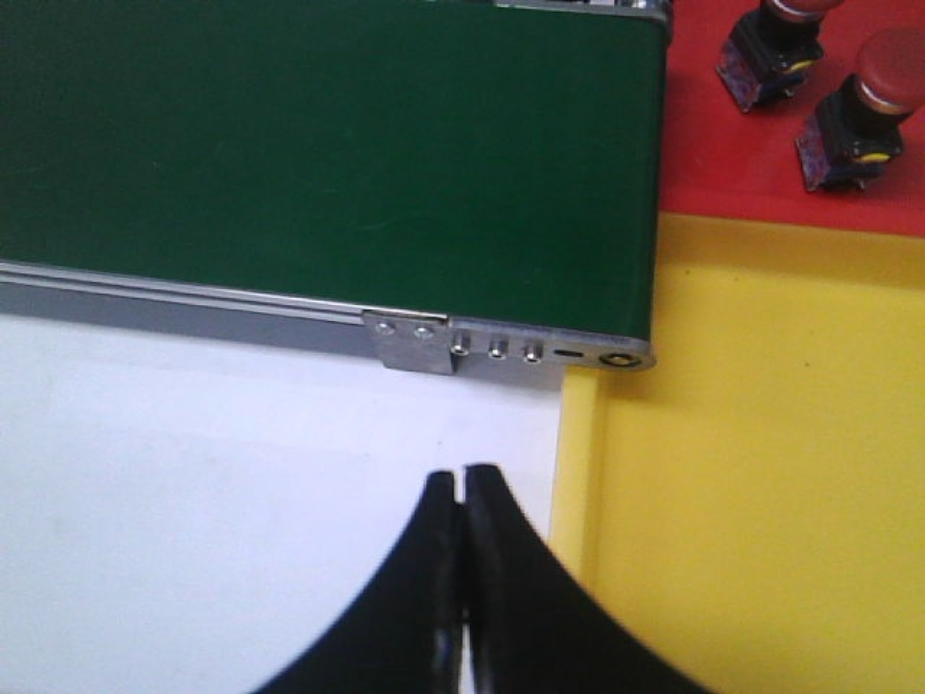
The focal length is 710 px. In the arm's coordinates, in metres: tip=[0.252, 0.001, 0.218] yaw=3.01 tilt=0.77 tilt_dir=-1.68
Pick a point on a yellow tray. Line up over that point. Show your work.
Yellow tray: pixel (740, 505)
Going straight down, the gripper lands at: (485, 595)
Gap right in the image ~ 0.111 m
Gap up in the image ~ 0.034 m
Image right, in the arm's axes = (cos(yaw), sin(yaw)) = (cos(3.01), sin(3.01)) = (-0.991, 0.131)
Image up, in the arm's axes = (-sin(yaw), cos(yaw)) = (-0.131, -0.991)
Move = gap right * image right + gap up * image up = 0.111 * (-0.991, 0.131) + 0.034 * (-0.131, -0.991) = (-0.114, -0.019) m
Goal = tip + move = (0.252, 0.001) + (-0.114, -0.019) = (0.138, -0.018) m
Distance to move = sqrt((-0.114)**2 + (-0.019)**2) = 0.116 m
Lined up before moving (within 0.02 m)? 0.116 >= 0.02, so no
